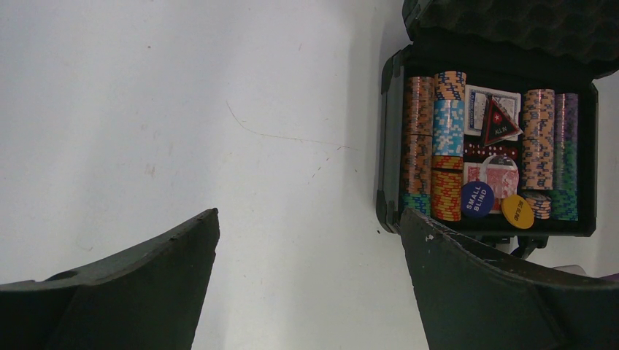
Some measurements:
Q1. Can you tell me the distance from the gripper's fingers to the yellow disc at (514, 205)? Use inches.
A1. 14.7 inches

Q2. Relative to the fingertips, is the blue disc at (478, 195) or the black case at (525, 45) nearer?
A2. the blue disc

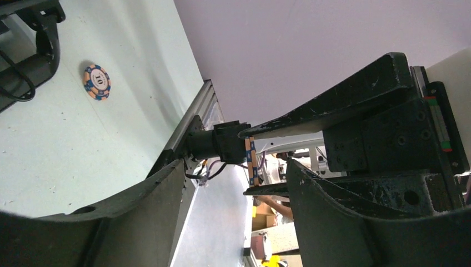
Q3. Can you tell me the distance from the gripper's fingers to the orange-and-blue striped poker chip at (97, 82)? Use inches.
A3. 10.1 inches

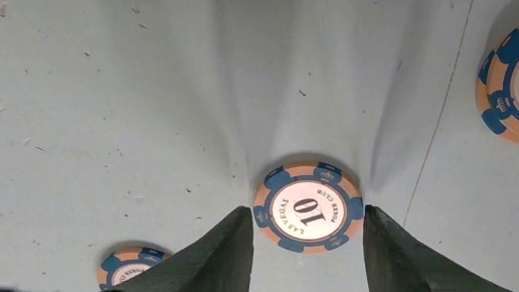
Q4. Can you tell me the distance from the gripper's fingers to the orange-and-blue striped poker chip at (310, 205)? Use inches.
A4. 0.3 inches

